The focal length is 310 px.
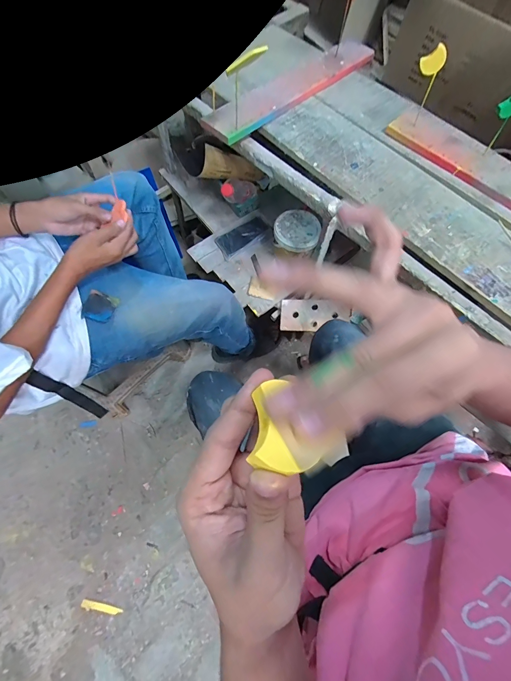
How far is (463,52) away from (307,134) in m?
0.83

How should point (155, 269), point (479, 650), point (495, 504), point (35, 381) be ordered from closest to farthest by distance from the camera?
point (479, 650), point (495, 504), point (35, 381), point (155, 269)

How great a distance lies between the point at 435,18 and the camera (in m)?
1.05

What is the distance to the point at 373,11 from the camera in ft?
4.17

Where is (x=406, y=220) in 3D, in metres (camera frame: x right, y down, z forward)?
(0.298, -0.237, 0.618)

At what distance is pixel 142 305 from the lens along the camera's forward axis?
59.6 centimetres

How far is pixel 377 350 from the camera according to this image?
0.496 feet

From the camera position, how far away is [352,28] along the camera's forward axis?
124.7cm

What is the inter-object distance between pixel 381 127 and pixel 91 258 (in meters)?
0.70

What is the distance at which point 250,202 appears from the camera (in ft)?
3.33

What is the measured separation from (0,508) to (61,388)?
75.8cm

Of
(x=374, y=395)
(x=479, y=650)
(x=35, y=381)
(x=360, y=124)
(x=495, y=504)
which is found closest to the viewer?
(x=374, y=395)

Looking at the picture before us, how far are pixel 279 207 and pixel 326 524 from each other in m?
0.90

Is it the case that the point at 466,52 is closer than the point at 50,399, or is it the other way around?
the point at 50,399

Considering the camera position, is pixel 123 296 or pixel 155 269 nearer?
pixel 123 296

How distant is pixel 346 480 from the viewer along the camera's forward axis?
457mm

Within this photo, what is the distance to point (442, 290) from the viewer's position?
57.5 cm

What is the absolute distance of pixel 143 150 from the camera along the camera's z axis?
145.3cm

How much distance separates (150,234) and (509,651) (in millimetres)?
865

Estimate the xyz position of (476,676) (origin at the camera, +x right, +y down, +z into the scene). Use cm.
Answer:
(11.1, 16.9, 15.7)

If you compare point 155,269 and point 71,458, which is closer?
point 155,269

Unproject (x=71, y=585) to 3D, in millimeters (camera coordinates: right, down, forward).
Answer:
(-536, 715, 911)

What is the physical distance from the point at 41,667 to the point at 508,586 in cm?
122.0
